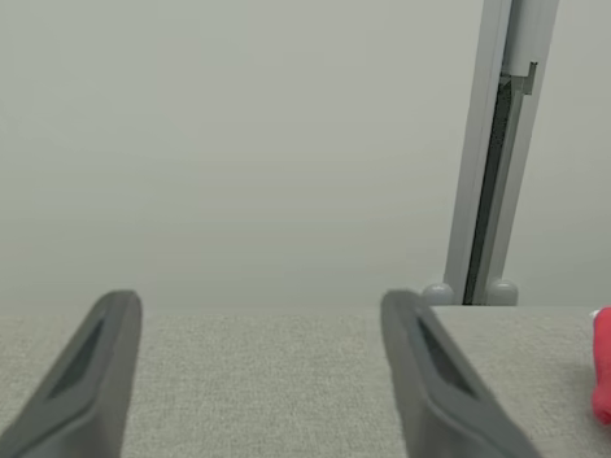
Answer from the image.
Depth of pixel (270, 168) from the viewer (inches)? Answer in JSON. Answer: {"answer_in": 28.1}
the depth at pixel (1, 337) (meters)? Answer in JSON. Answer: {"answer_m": 0.413}
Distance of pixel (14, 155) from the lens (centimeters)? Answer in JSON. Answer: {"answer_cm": 68.2}
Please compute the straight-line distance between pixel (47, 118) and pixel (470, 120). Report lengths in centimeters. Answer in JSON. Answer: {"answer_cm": 46.1}
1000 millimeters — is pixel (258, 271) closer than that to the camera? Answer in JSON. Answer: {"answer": true}
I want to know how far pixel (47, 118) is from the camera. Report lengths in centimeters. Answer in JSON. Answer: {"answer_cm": 67.2}
